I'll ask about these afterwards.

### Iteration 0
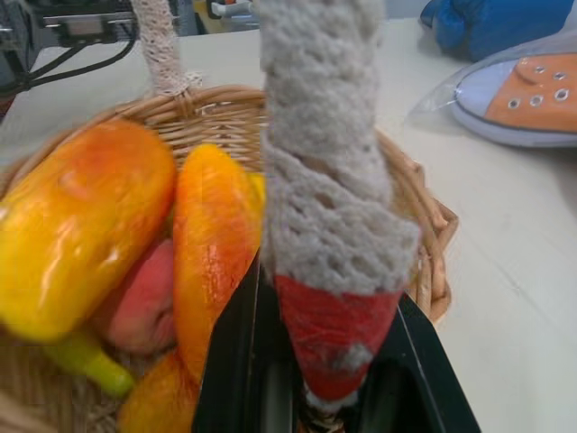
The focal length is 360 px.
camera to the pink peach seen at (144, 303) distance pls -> Roughly 14.9 cm.
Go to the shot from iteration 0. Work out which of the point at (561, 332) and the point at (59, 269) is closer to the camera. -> The point at (59, 269), it seems.
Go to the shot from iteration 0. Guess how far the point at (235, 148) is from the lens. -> I'd say 22.7 cm.

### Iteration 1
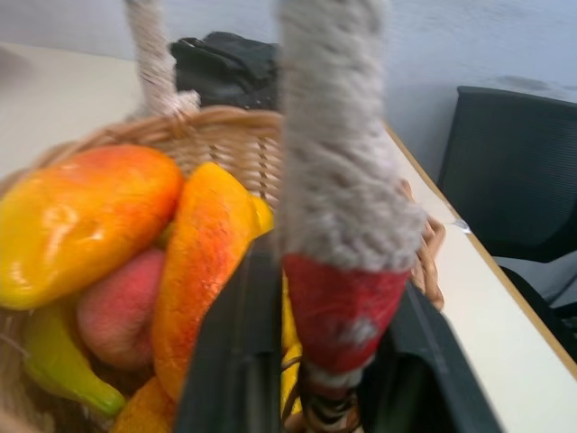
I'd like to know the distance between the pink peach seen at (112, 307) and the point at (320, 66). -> About 14.4 cm.
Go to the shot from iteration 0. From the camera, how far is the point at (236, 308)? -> It's roughly 6.7 cm from the lens.
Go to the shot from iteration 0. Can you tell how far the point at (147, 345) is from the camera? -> 15.5 cm or so.
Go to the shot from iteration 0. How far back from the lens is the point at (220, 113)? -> Maybe 21.9 cm.
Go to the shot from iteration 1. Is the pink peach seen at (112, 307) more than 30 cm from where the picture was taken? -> Nope
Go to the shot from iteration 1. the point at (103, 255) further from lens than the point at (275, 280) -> Yep
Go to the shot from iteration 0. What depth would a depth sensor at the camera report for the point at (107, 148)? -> 15.8 cm, roughly.
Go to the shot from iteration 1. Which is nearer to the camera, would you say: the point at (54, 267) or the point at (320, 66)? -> The point at (320, 66) sits closer.
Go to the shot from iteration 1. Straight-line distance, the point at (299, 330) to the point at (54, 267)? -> Somewhere around 12.0 cm.
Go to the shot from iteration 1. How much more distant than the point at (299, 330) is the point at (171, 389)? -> By about 6.6 cm.
